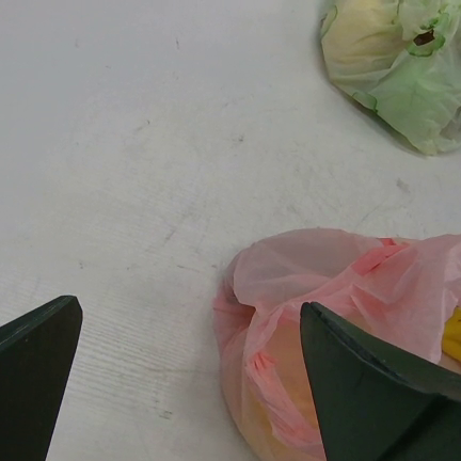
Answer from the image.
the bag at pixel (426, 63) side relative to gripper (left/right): Right.
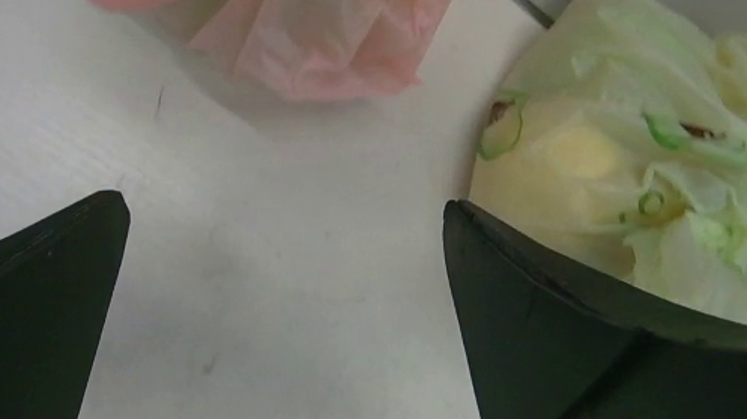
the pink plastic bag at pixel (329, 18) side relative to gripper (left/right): Right.
